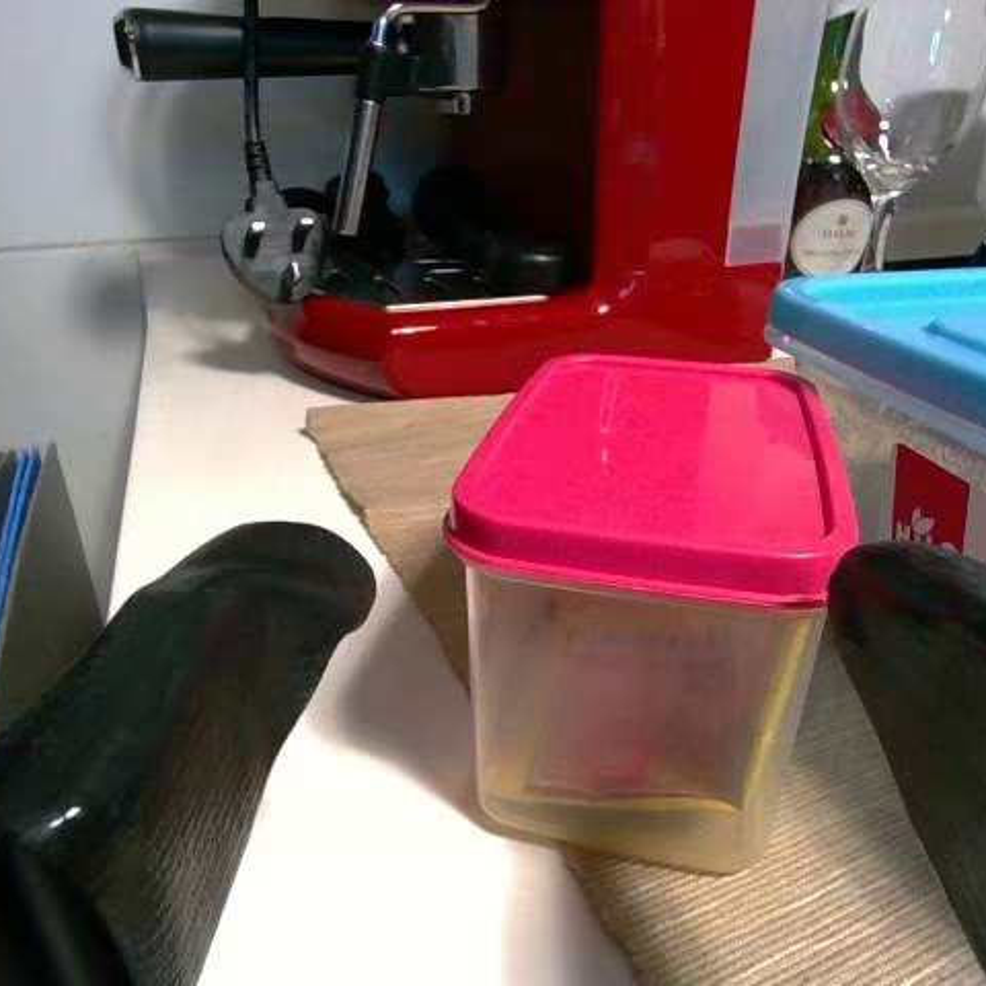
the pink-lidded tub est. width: 5.5 cm
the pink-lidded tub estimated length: 10.7 cm
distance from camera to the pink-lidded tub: 12.3 cm
